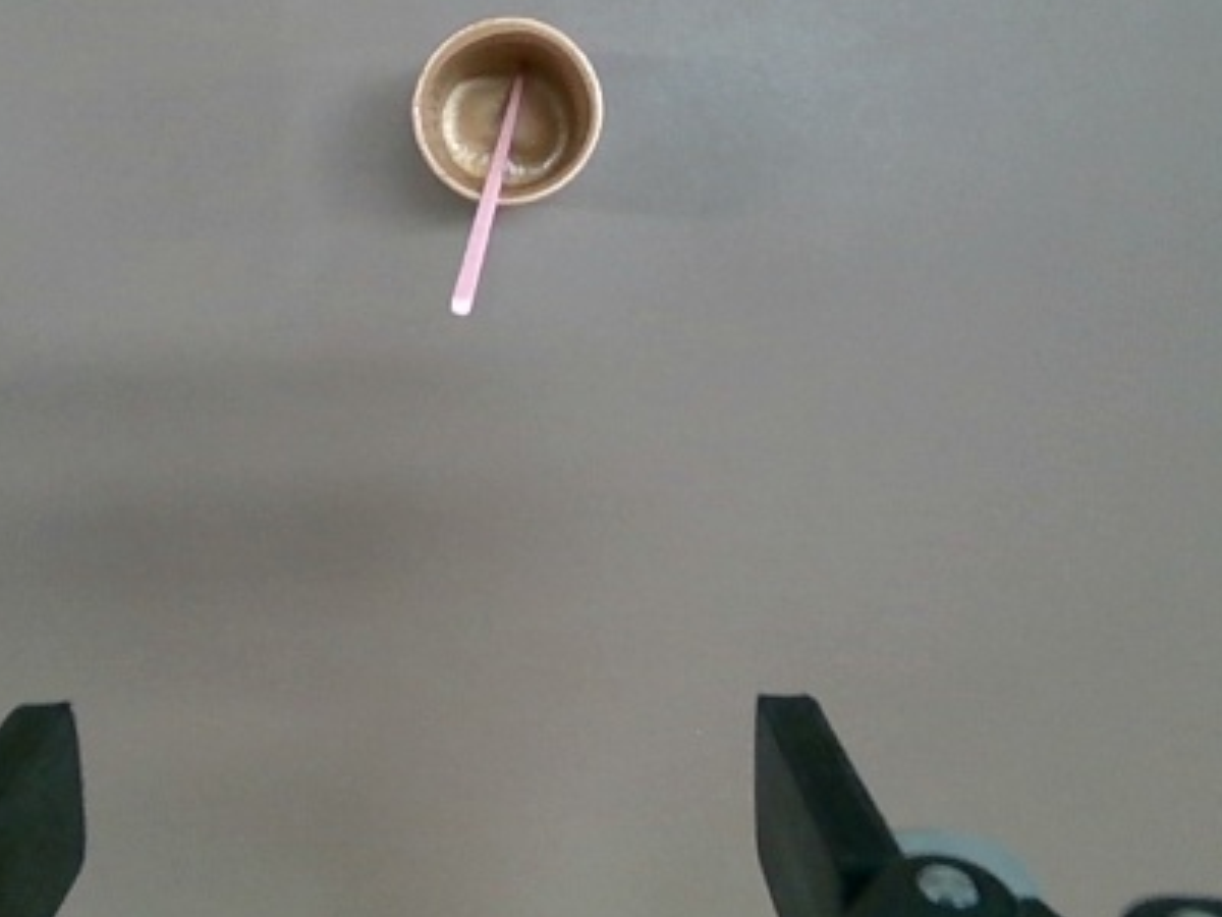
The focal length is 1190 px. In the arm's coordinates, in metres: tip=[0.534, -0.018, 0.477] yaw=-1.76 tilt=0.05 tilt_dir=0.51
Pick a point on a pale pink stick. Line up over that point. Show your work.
Pale pink stick: pixel (499, 163)
Where the gripper would land: (497, 333)
Gap right in the image ≈ 0.003 m
Gap up in the image ≈ 0.091 m
Image right, in the arm's axes = (cos(yaw), sin(yaw)) = (cos(-1.76), sin(-1.76)) = (-0.188, -0.982)
Image up, in the arm's axes = (-sin(yaw), cos(yaw)) = (0.982, -0.188)
Move = gap right · image right + gap up · image up = 0.003 · (-0.188, -0.982) + 0.091 · (0.982, -0.188) = (0.089, -0.020) m
Target = tip + move = (0.534, -0.018) + (0.089, -0.020) = (0.623, -0.038) m
Distance to move = √(0.089² + (-0.020)²) = 0.091 m
Lined up already (within 0.02 m)? 0.091 ≥ 0.02, so no
